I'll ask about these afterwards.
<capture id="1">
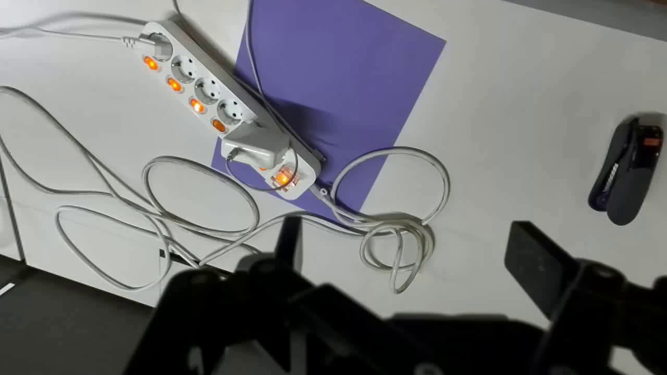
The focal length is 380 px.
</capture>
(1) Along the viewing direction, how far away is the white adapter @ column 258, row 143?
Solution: Looking through the camera, the white adapter @ column 258, row 143 is about 50 cm away.
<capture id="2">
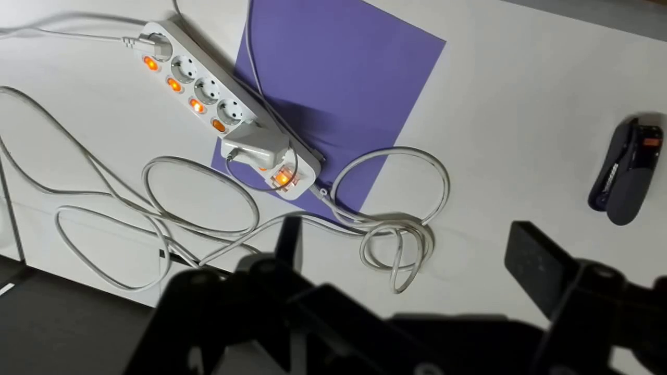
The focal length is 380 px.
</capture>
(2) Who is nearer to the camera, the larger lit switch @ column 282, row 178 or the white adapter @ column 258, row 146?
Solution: Of the larger lit switch @ column 282, row 178 and the white adapter @ column 258, row 146, nearest the camera position is the white adapter.
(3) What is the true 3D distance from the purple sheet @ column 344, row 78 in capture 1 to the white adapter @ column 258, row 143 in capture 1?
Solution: Straight-line distance, the purple sheet @ column 344, row 78 in capture 1 to the white adapter @ column 258, row 143 in capture 1: 15 cm.
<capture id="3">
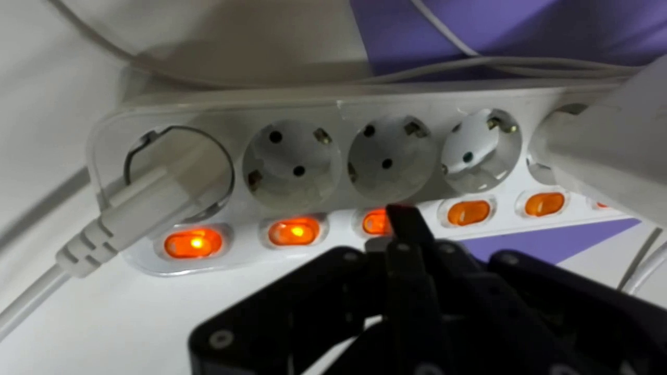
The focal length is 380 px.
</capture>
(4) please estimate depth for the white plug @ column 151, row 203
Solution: The white plug @ column 151, row 203 sits 13 cm from the camera.
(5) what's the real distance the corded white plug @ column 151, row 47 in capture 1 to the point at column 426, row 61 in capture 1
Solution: Measured point to point, the corded white plug @ column 151, row 47 in capture 1 and the point at column 426, row 61 in capture 1 are 37 cm apart.
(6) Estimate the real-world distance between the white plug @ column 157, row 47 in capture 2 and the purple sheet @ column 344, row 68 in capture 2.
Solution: From the white plug @ column 157, row 47 in capture 2 to the purple sheet @ column 344, row 68 in capture 2 it is 25 cm.
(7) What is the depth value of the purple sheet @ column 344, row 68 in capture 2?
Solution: The distance from the camera to the purple sheet @ column 344, row 68 in capture 2 is 53 cm.
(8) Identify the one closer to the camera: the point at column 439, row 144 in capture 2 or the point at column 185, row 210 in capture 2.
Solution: Of the two, the point at column 439, row 144 in capture 2 and the point at column 185, row 210 in capture 2, the one nearest the camera is the point at column 439, row 144 in capture 2.
